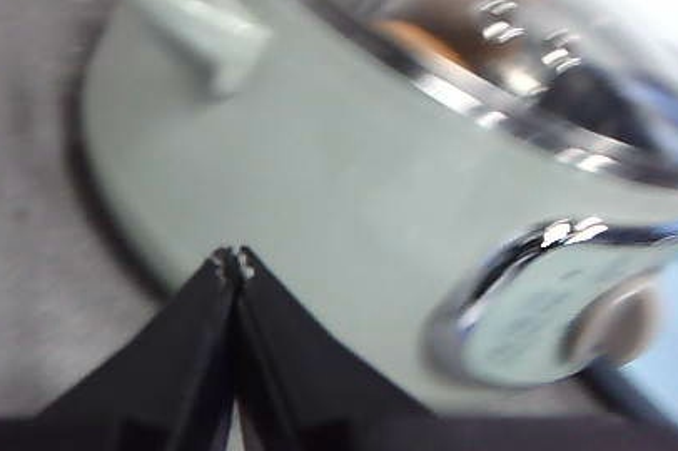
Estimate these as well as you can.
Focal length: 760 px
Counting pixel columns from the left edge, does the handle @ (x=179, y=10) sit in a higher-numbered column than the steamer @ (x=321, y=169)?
No.
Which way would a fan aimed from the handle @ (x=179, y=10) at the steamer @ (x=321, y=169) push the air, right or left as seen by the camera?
Right.
